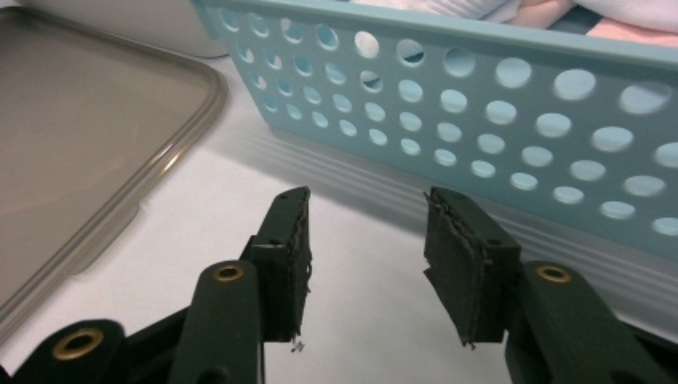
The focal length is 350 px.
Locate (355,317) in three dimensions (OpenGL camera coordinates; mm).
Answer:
(7, -48, -133)

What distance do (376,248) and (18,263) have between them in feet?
0.576

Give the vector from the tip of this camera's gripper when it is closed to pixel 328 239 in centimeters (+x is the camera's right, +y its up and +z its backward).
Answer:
(-1.3, -1.2, -4.1)

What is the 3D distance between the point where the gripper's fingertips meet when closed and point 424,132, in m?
0.045

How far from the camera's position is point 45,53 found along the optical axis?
0.281m

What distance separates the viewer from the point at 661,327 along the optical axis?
11.6cm

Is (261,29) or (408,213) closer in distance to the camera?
(261,29)

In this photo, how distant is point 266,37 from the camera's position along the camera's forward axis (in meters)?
0.133

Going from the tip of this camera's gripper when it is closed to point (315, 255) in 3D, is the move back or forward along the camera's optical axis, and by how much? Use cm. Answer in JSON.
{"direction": "forward", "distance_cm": 3.8}

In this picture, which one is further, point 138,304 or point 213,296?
point 138,304

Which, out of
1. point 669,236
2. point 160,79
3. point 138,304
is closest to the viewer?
point 669,236

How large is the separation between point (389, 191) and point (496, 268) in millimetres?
89

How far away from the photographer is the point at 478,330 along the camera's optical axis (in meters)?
0.080

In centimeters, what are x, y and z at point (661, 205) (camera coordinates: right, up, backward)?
(10.0, -0.4, -10.7)

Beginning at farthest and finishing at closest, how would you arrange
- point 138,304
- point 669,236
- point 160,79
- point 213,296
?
point 160,79
point 138,304
point 669,236
point 213,296

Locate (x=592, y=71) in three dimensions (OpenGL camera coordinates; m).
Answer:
(0.062, 0.030, -0.084)

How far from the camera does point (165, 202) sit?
0.586 ft

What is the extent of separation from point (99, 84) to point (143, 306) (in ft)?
0.595

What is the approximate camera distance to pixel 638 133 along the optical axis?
91 millimetres

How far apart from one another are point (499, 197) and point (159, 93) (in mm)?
214

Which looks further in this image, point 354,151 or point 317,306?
point 354,151

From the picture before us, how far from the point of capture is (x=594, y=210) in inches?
4.80

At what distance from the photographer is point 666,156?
93 millimetres

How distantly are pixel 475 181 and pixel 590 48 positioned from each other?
0.070 m

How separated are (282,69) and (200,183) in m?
0.077

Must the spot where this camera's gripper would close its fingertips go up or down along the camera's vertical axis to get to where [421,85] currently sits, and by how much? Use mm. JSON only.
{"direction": "up", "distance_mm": 44}

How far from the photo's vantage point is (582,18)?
0.199m
